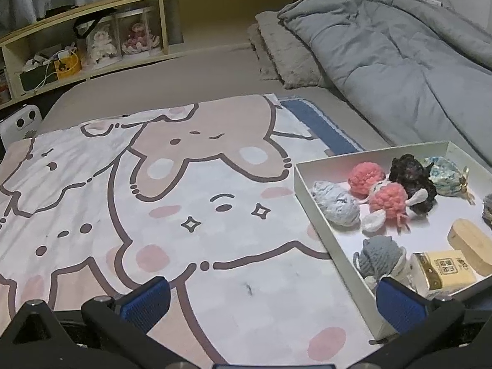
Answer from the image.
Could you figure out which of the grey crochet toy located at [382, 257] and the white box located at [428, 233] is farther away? The white box.
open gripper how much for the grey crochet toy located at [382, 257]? The grey crochet toy located at [382, 257]: about 5.1 centimetres.
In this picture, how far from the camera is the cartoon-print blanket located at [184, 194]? Around 47.6 centimetres.
